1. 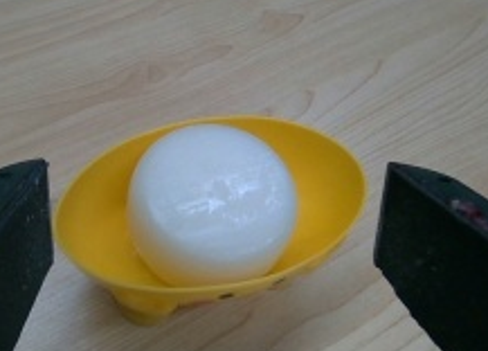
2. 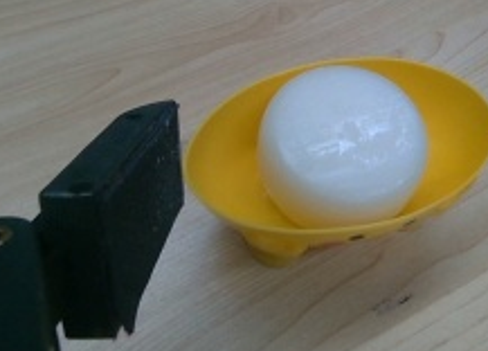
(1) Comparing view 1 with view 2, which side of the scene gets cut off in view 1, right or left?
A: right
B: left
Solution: B
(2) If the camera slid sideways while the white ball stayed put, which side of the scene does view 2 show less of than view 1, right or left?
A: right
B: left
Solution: A
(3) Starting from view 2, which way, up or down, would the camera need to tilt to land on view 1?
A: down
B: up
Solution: B
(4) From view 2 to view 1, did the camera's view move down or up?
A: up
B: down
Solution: A
